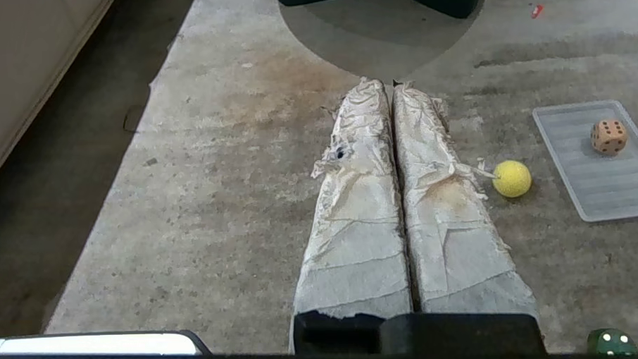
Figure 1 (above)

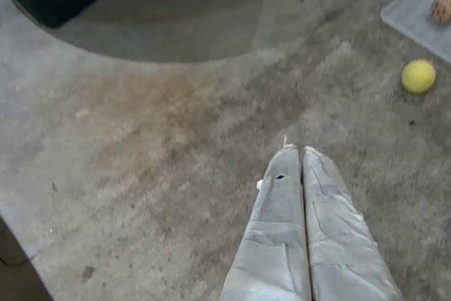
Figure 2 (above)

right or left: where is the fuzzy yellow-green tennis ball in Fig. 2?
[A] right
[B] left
A
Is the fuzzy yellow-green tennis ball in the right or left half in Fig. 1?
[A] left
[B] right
B
